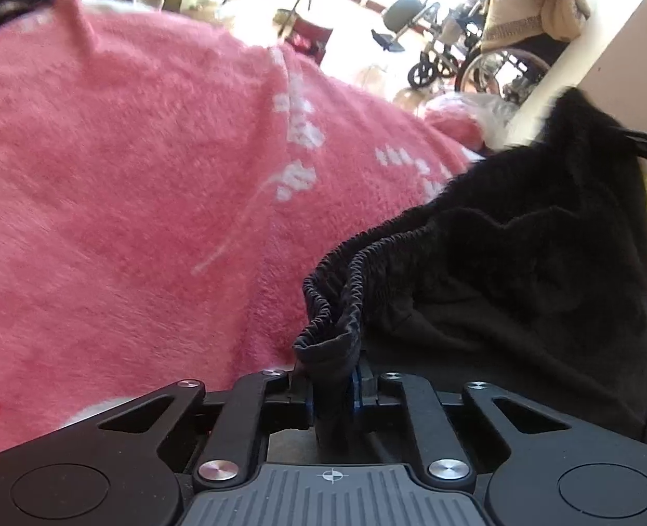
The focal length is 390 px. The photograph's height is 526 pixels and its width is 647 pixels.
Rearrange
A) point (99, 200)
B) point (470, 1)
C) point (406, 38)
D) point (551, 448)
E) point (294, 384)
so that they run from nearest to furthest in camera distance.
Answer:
point (551, 448) → point (294, 384) → point (99, 200) → point (470, 1) → point (406, 38)

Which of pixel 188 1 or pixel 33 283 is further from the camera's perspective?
pixel 188 1

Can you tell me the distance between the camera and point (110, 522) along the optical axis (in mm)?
44

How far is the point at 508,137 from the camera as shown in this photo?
1320 millimetres

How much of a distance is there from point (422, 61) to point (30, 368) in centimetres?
182.2

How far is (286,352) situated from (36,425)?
0.396 feet

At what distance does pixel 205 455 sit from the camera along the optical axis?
2.55 inches

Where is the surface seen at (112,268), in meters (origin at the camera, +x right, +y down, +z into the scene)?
(-0.101, 0.002, 0.167)

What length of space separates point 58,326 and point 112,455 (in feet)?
0.367

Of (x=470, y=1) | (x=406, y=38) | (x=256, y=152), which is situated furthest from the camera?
(x=406, y=38)

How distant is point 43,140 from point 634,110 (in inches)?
59.25

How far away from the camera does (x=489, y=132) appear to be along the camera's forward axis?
1.335 meters

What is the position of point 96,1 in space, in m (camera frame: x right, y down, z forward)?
(-0.245, -0.280, 0.293)

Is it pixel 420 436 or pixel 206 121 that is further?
pixel 206 121

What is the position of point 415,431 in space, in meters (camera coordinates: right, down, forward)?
(0.018, 0.033, 0.071)

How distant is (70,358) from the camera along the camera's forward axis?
13.6 centimetres

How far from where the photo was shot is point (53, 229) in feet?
0.536

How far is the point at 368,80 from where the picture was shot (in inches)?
59.92

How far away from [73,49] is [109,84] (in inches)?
2.83

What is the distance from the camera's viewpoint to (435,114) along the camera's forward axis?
1355 mm

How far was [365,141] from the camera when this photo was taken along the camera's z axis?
0.293m

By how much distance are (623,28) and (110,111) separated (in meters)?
1.355

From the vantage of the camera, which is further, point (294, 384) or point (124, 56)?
point (124, 56)
